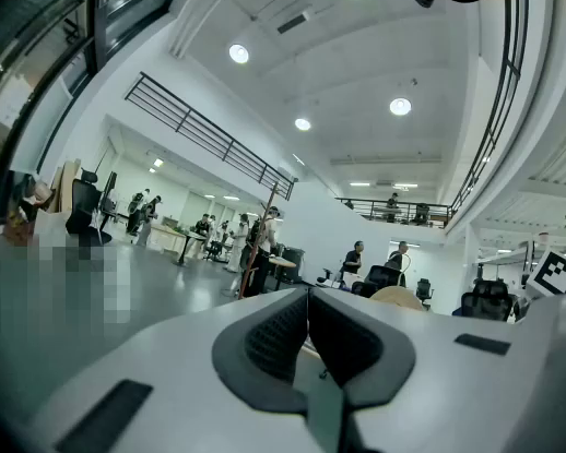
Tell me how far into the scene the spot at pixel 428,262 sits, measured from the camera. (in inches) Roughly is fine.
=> 211 in
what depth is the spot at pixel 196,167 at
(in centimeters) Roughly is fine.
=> 468 cm
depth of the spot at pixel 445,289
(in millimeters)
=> 4656 mm
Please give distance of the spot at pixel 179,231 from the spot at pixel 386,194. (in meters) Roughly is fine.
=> 11.03 m
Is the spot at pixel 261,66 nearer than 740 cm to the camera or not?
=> Yes
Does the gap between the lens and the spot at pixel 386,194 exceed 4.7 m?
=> Yes
